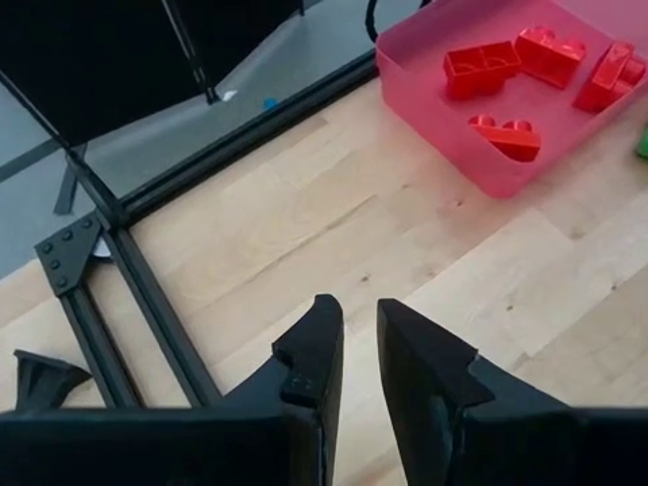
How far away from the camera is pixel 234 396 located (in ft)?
0.202

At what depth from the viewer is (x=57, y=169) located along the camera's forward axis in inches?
69.95

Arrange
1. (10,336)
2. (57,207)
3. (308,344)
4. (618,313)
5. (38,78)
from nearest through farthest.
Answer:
(308,344) < (618,313) < (10,336) < (38,78) < (57,207)

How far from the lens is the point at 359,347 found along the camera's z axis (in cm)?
36.0

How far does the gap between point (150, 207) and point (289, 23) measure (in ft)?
6.034

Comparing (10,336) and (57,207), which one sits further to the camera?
(57,207)

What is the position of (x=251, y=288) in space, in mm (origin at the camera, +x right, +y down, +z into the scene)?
(-65, 40, 389)

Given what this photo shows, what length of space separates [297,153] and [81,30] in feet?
4.275

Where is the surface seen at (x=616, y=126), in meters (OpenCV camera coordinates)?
(0.280, -0.112, 0.423)

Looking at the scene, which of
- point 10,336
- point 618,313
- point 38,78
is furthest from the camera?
point 38,78

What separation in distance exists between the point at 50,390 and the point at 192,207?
0.201m

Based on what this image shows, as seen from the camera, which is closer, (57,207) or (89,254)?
(89,254)

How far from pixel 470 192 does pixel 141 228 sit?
31.8 cm

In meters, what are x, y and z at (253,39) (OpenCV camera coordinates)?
(-0.290, -0.828, 1.777)

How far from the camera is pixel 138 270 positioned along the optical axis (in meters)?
0.394

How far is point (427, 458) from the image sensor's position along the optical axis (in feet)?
0.233

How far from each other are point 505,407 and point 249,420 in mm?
38

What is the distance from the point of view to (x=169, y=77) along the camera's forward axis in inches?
66.10

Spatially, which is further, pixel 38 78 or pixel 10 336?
pixel 38 78

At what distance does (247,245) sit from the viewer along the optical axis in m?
0.408

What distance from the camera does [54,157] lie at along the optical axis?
1.804 m

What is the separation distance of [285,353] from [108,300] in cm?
37.7

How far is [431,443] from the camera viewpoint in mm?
68
